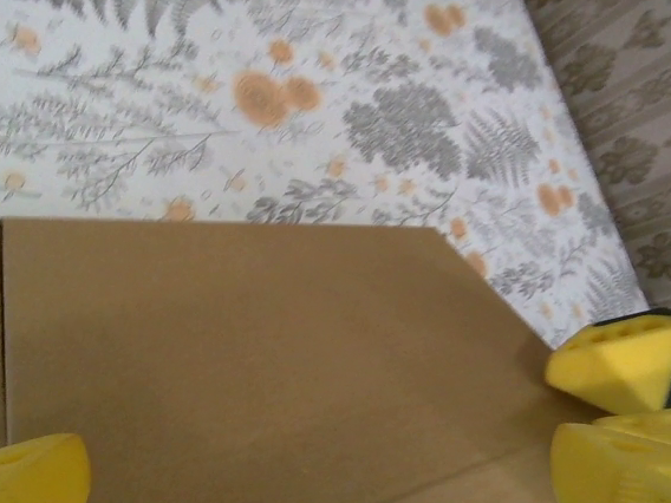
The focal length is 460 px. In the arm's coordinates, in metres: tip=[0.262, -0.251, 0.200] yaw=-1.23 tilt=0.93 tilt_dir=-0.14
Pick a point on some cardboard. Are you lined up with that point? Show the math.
Cardboard: at (284, 393)
Going straight down, the gripper lands at: (203, 449)
Error right in the picture ≈ 0.034 m
Error up in the picture ≈ 0.020 m
Picture right, in the arm's axes = (cos(yaw), sin(yaw)) = (cos(-1.23), sin(-1.23)) = (0.334, -0.942)
Picture up, in the arm's axes = (-sin(yaw), cos(yaw)) = (0.942, 0.334)
Move = error right × picture right + error up × picture up = 0.034 × (0.334, -0.942) + 0.020 × (0.942, 0.334) = (0.030, -0.025) m
Goal = tip + move = (0.262, -0.251) + (0.030, -0.025) = (0.292, -0.276) m
Length of the move = √(0.030² + (-0.025)²) = 0.039 m
Lined up (within 0.02 m)? 0.039 ≥ 0.02, so no
